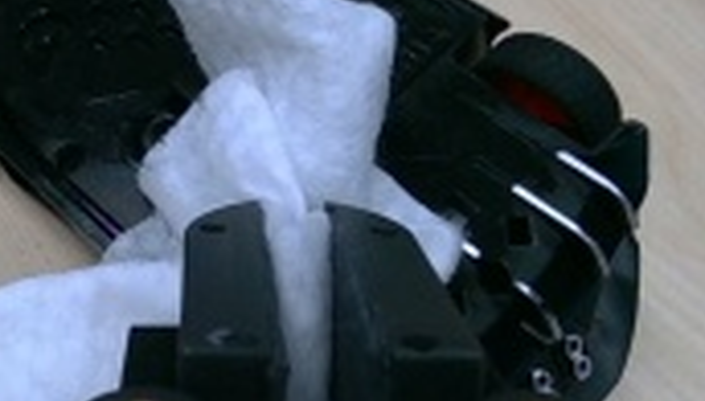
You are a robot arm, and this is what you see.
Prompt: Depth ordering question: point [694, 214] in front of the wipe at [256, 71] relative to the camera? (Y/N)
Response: N.

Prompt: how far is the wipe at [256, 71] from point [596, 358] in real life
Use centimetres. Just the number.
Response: 5.2

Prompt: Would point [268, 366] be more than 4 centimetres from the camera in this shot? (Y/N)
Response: Y.

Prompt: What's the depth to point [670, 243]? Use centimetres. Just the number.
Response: 17.5

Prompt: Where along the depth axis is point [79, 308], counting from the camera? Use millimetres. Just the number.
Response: 91

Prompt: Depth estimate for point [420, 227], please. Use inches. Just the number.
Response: 4.0

